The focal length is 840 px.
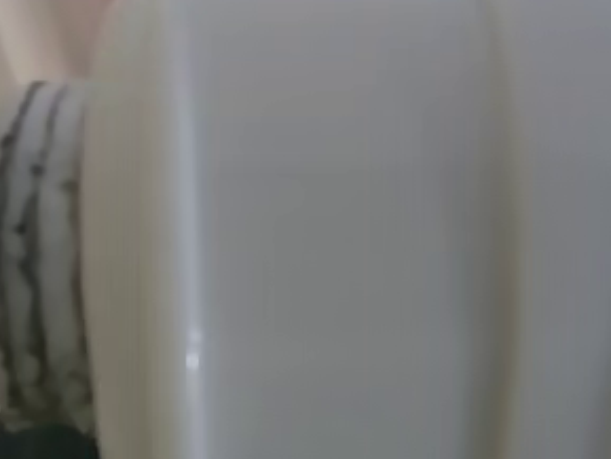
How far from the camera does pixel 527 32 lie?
0.198ft

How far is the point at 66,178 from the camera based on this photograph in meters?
0.059

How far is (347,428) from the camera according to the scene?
2.32 inches

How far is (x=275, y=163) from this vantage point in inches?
2.23

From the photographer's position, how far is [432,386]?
59mm

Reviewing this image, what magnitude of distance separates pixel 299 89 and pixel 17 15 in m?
0.265

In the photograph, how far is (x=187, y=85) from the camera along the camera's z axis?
57mm

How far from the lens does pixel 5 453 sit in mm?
71

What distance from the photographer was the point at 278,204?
0.056 m

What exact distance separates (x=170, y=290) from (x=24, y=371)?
1.5 cm

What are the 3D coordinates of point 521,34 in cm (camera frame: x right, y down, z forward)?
(1.5, -1.4, 6.0)

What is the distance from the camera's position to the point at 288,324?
0.057m

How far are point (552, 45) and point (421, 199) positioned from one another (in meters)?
0.015

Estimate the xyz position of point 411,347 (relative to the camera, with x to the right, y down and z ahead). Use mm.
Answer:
(7, 8, 59)

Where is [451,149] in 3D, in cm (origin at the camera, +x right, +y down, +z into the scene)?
(1.0, -0.6, 5.8)

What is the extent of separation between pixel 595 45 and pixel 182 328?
35 mm
